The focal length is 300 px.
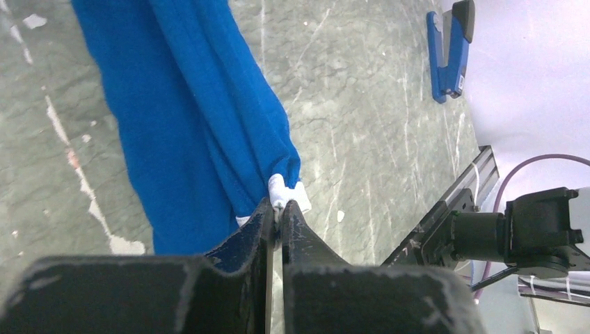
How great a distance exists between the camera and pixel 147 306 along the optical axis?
3.1cm

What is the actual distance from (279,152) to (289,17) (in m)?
0.17

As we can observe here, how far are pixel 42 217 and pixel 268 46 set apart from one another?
7.48 inches

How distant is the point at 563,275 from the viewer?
0.31 meters

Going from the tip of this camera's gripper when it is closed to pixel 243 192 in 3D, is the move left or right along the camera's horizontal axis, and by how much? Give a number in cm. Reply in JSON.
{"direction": "left", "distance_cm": 2.0}

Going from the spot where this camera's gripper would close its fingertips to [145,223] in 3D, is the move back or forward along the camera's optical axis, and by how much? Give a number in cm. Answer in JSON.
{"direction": "forward", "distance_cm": 1.8}

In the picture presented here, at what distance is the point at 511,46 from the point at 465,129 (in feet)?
0.55

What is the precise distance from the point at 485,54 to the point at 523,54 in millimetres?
58

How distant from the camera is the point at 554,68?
494 mm

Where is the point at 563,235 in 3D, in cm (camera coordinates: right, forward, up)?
(27.0, 29.7, -6.7)

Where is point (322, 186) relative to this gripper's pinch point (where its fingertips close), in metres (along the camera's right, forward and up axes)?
(0.031, 0.117, 0.002)

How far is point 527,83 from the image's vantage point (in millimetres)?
526

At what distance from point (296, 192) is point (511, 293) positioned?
660mm

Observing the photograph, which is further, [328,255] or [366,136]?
[366,136]

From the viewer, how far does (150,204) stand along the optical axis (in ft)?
0.55

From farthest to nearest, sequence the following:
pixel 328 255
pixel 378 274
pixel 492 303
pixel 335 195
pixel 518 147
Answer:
pixel 518 147 → pixel 492 303 → pixel 335 195 → pixel 328 255 → pixel 378 274

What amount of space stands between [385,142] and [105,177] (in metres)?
0.28

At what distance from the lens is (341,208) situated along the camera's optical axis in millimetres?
280

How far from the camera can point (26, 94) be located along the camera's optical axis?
0.461 ft

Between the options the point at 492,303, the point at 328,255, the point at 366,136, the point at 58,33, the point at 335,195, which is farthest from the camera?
the point at 492,303

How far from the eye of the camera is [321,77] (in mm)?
285

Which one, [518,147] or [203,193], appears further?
[518,147]

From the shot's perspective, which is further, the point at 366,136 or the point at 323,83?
the point at 366,136

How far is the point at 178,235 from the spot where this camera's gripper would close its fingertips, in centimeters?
6.8

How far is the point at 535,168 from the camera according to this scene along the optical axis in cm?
56.7

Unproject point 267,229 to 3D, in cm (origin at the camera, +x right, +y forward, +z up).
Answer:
(-0.9, 10.2, -2.1)

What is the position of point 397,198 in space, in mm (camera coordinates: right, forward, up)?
(120, 349, -35)
